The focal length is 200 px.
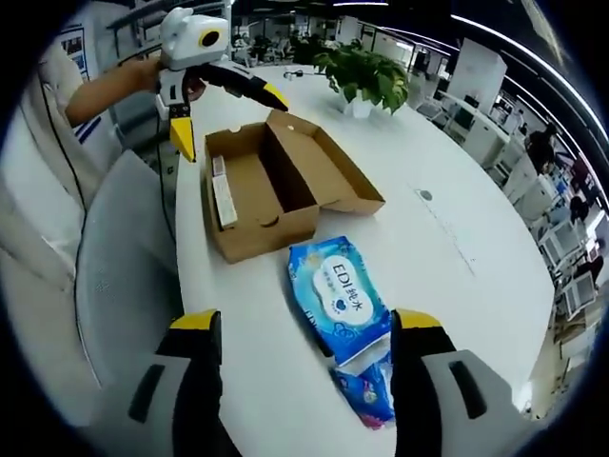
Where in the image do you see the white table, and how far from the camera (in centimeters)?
[447, 218], 42.6 centimeters

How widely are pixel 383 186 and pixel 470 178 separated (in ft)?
1.541

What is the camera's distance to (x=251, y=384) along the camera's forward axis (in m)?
0.211

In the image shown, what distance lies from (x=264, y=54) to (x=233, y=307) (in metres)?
5.841

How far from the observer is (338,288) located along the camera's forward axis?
269 mm

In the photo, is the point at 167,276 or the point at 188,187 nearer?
the point at 167,276

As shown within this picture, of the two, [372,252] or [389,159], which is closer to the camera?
[372,252]

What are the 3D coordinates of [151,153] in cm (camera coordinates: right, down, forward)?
(-156.7, -72.9, 150.4)

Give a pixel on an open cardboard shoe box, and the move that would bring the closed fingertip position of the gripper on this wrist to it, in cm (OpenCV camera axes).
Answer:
(275,185), offset (-7.6, -14.2, 29.9)

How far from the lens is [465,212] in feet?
1.476

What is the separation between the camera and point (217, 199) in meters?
0.312

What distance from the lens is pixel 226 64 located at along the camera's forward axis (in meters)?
0.187

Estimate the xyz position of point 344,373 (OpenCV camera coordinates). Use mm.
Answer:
(52, 198, 210)

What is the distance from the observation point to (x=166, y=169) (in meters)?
1.499

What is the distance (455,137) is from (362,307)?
398.3 centimetres

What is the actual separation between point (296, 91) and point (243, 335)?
1015 millimetres

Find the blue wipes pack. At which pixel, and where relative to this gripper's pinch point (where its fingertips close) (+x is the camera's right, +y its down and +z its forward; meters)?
(339, 300), offset (0.034, 0.047, 0.129)

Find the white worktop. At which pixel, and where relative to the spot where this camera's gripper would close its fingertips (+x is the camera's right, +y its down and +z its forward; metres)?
[457, 238], offset (0.363, -0.023, 0.264)

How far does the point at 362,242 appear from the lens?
1.199 ft

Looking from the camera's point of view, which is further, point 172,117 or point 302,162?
point 302,162

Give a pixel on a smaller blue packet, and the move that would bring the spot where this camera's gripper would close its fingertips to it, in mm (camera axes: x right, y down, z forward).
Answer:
(366,390), offset (65, 152, 51)

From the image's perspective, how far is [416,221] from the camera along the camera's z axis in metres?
0.409
